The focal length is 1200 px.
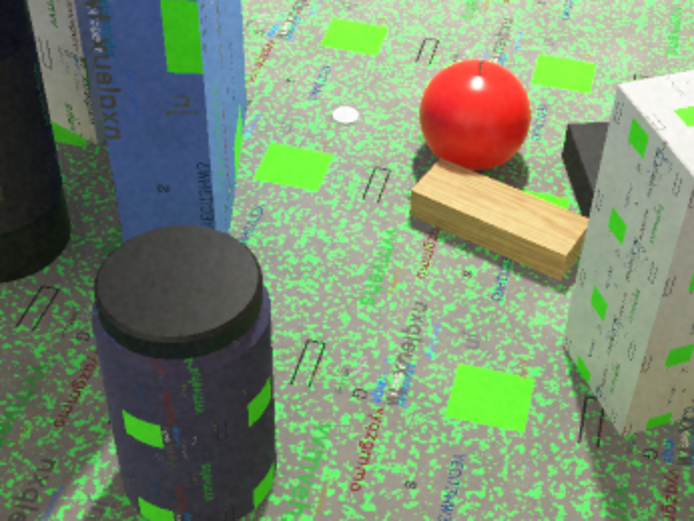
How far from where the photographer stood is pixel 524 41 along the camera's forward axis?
0.967 metres

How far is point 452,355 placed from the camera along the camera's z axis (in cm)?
72.1

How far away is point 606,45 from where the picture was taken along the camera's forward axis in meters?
0.966

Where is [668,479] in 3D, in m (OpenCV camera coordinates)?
(0.179, 0.123, 0.657)

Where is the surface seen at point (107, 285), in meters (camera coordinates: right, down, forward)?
(-0.108, 0.011, 0.550)

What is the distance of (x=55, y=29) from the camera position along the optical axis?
807mm

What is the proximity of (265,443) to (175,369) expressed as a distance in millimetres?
93

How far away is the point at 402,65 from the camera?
93.8cm

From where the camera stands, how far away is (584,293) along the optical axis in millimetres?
683

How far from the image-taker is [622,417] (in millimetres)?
669

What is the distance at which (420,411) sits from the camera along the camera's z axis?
690 millimetres

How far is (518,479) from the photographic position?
65.6 centimetres

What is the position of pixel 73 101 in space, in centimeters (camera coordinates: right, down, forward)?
(-18.8, -11.0, 84.3)
